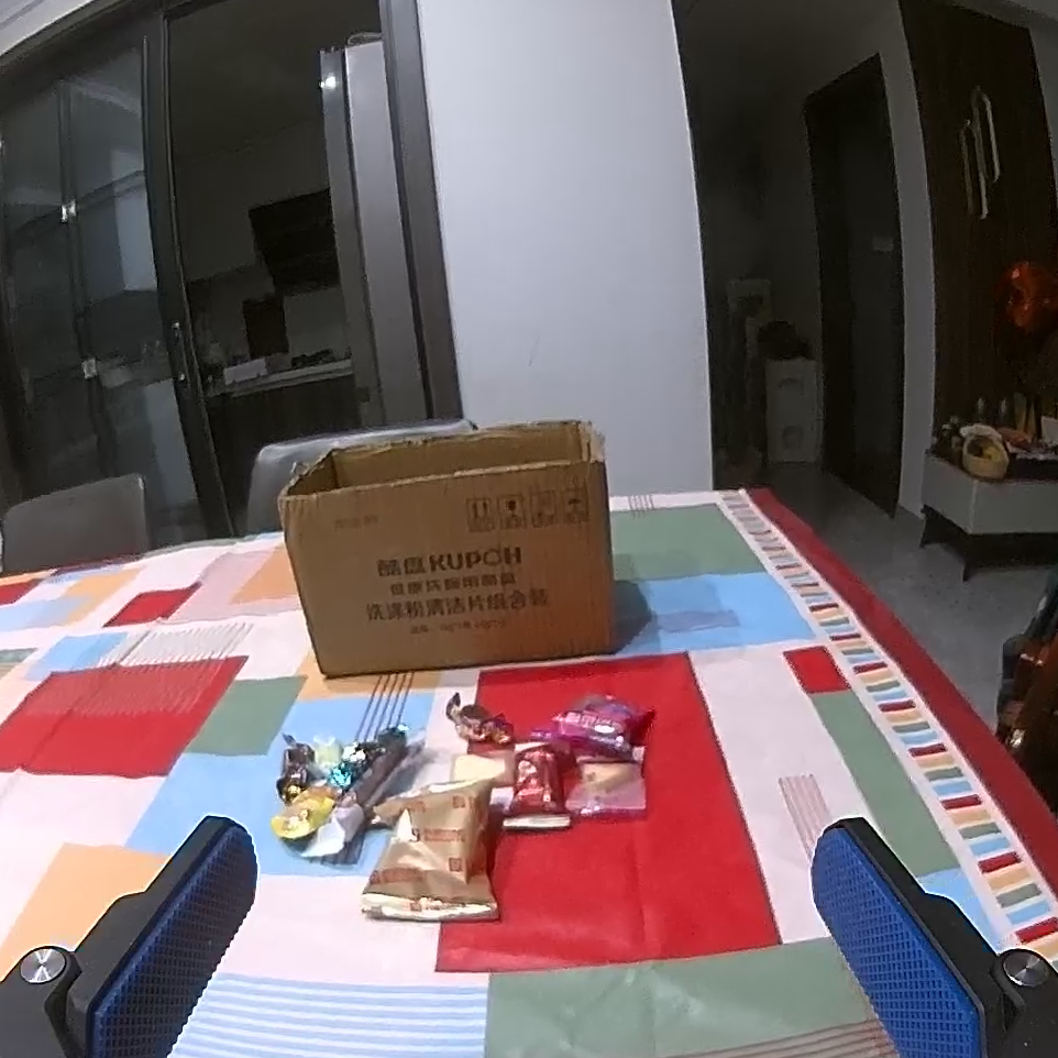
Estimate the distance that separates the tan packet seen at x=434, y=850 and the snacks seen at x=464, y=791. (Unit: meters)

0.040 m.

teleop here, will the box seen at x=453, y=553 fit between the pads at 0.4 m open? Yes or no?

Yes.

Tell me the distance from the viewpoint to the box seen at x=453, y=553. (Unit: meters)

0.473 m.

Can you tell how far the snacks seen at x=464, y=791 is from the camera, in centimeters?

34.0 cm.

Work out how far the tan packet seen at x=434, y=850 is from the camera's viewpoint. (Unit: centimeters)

30.8 cm.

